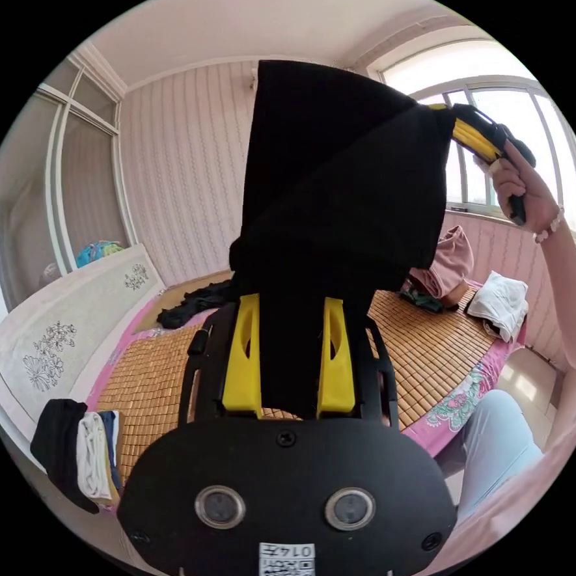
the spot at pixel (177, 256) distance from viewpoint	2.2 m
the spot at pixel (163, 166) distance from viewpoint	1.7 m
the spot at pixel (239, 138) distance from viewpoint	1.8 m
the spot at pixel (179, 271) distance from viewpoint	2.2 m
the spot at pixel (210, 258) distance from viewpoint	2.3 m
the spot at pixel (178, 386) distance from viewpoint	0.7 m
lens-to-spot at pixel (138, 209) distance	1.8 m
